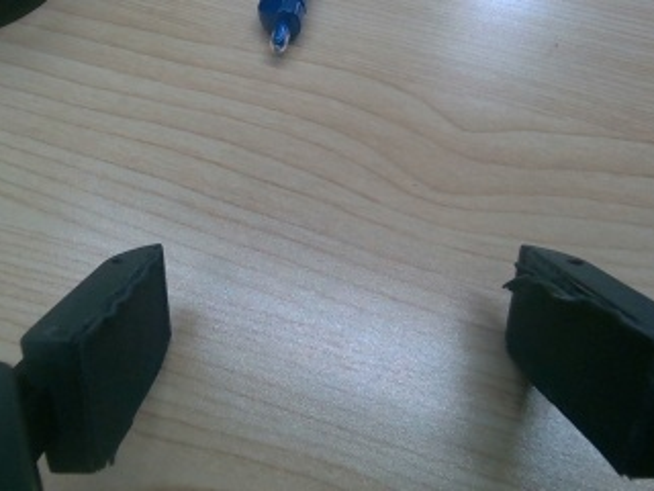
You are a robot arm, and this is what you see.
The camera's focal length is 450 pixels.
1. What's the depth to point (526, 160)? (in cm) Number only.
13.2
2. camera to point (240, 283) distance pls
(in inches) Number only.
4.3
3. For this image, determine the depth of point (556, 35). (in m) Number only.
0.159
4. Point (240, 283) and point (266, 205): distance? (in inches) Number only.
0.9
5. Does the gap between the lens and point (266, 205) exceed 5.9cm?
yes
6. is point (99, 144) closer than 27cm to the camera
yes
